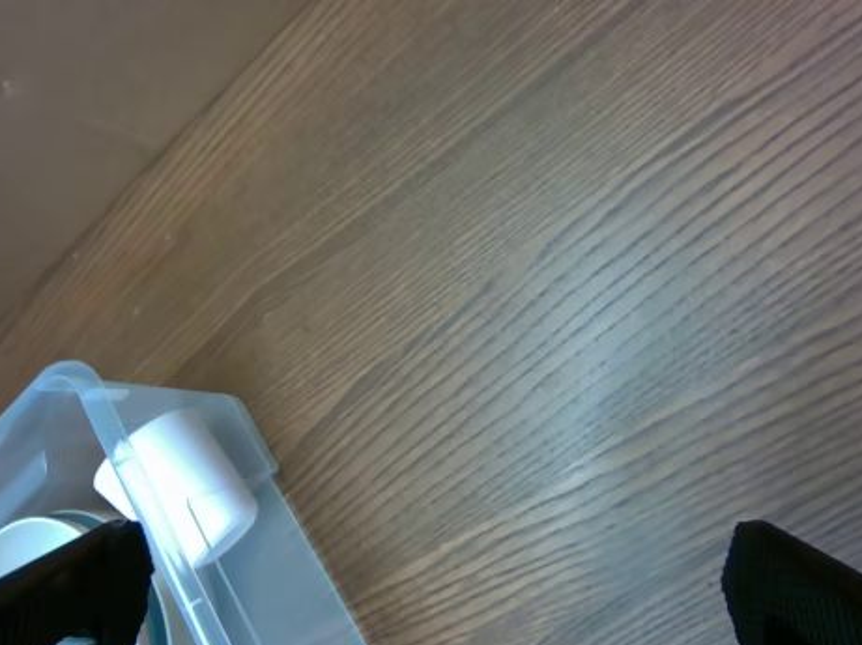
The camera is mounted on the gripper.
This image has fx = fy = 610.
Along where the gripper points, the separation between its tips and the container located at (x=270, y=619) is 18.0 centimeters.
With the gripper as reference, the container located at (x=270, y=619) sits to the left.
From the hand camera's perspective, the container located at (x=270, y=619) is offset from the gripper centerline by 22.8 centimeters down.
